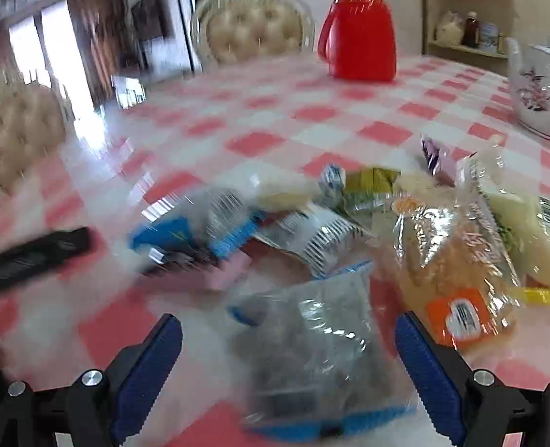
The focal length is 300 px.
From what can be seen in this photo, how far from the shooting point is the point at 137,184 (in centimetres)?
31.1

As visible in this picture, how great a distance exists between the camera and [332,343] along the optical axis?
0.115m

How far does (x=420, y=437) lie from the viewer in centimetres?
10.1

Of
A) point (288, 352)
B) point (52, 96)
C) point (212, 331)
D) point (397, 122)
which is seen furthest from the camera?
point (52, 96)

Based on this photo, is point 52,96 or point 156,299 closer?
point 156,299

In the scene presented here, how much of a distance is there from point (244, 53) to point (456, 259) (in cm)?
122.5

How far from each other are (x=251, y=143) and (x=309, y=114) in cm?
10.8

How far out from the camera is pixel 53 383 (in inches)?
5.41

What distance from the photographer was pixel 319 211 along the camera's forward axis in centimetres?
18.9

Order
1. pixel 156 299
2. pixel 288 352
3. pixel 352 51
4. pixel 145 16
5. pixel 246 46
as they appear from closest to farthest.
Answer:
pixel 288 352, pixel 156 299, pixel 352 51, pixel 246 46, pixel 145 16

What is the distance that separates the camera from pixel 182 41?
2.468 meters

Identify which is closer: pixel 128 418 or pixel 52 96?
pixel 128 418

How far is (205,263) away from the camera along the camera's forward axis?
173 millimetres

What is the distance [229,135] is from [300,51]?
3.410 feet

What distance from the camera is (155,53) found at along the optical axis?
3.173 m

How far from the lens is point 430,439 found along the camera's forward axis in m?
0.098

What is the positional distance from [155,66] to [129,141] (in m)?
3.822

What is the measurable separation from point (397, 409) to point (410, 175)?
18.0cm

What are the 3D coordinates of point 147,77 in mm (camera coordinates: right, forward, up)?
(-1460, 2881, 1673)

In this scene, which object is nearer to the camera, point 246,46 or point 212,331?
point 212,331

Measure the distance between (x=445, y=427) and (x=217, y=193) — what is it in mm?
166

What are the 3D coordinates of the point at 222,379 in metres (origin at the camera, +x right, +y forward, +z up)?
(-0.029, 0.140, -0.082)

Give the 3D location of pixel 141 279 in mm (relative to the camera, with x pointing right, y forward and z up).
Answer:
(-99, 201, -40)
